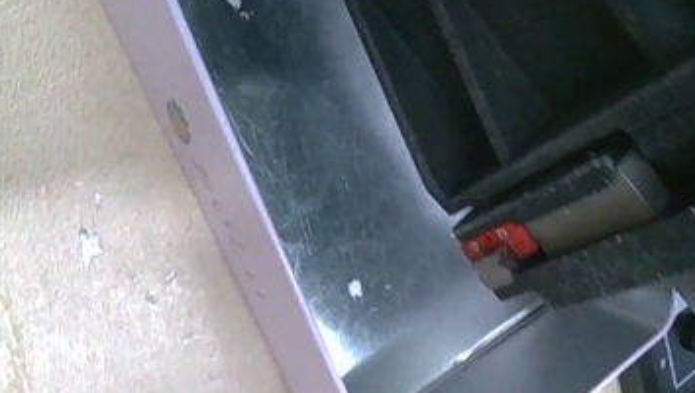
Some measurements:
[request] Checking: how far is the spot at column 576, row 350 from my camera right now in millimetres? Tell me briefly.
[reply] Roughly 263mm.
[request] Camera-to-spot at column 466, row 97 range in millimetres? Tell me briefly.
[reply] Somewhere near 173mm.
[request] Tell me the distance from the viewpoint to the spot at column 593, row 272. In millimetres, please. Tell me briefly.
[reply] It's about 144mm away.
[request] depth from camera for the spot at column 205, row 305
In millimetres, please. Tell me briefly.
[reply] About 233mm from the camera.
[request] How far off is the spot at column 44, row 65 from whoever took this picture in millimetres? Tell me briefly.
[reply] About 202mm from the camera.
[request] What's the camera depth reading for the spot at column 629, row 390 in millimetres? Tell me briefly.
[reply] That's 327mm.
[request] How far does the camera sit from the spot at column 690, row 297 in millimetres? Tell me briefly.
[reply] Somewhere near 148mm.
